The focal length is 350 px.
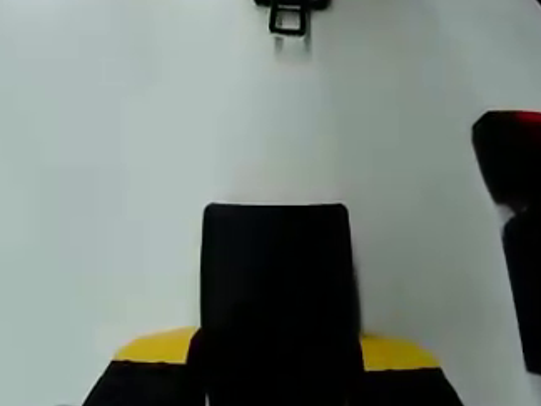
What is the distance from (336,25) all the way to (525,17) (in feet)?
0.622

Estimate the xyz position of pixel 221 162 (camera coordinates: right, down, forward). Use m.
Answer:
(-0.023, -0.018, 0.160)

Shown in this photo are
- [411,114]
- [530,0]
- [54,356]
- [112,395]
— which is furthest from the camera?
[530,0]

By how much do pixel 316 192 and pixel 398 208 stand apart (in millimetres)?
38

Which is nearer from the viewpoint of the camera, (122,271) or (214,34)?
(122,271)

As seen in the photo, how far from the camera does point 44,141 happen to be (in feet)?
0.544

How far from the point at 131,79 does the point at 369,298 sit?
0.168 metres

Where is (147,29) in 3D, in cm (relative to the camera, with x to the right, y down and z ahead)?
(-8.0, -11.1, 19.9)

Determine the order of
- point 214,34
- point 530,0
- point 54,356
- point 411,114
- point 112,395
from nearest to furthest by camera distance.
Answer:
point 112,395, point 54,356, point 411,114, point 214,34, point 530,0

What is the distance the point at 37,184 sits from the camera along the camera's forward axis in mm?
155

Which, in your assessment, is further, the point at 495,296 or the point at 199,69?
the point at 199,69

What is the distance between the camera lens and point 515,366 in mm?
119

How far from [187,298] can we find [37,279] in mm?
75

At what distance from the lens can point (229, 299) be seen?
0.351ft

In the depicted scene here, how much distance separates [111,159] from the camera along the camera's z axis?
0.161 metres

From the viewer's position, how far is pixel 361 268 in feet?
0.461

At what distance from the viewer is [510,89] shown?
181 mm

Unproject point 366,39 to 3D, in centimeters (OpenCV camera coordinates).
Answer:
(5.9, -9.9, 19.3)

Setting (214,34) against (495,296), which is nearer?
(495,296)

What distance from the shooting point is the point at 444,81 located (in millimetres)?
181

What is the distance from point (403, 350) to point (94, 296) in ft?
0.397

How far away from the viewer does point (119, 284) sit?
0.137 m

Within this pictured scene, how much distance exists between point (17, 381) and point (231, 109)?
17.3cm
